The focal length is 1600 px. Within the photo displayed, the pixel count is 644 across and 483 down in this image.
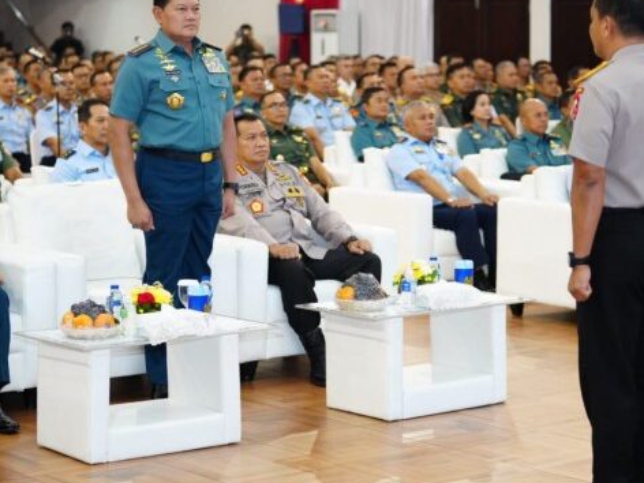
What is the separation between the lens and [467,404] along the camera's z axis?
225 inches

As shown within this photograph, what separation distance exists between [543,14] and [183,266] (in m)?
12.2

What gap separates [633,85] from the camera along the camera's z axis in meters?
3.83

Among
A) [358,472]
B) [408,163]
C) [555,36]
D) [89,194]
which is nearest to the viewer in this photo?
[358,472]

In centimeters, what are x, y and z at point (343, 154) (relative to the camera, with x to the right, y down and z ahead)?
(13, -54, 991)

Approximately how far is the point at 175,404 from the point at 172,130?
939 mm

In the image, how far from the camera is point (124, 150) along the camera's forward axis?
5.42m

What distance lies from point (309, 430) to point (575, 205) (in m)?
1.84

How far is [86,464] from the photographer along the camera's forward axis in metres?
4.92

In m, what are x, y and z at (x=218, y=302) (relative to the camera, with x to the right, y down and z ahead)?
(-0.39, 0.23, 6.07)

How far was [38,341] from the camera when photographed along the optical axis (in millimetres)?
5140

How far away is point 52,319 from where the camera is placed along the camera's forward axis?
18.5 feet

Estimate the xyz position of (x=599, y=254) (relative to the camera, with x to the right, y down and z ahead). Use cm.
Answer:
(68, 3, 389)

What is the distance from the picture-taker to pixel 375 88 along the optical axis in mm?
9509

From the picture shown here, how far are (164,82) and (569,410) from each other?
184cm

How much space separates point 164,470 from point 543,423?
139cm

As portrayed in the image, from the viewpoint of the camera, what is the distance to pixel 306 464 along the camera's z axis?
16.1ft

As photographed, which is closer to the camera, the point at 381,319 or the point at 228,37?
the point at 381,319

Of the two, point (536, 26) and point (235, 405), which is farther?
point (536, 26)

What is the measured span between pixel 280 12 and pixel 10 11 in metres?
5.83

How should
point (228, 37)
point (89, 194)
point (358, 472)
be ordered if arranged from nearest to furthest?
point (358, 472) → point (89, 194) → point (228, 37)

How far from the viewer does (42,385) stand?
16.8ft

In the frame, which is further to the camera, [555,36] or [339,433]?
[555,36]
